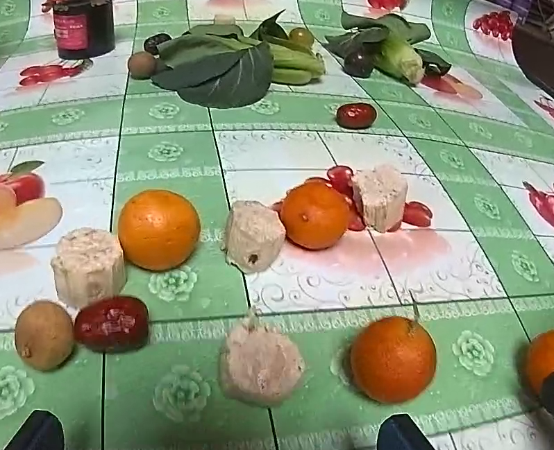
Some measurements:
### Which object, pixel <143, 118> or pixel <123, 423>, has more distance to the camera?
Pixel <143, 118>

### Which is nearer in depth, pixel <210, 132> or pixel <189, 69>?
Pixel <210, 132>

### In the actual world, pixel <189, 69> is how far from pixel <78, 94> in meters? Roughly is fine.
About 0.09 metres

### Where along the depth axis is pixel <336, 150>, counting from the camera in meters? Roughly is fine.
About 0.27 metres

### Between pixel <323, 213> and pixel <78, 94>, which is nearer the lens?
Pixel <323, 213>

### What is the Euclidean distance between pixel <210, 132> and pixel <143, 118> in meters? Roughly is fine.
About 0.05 metres

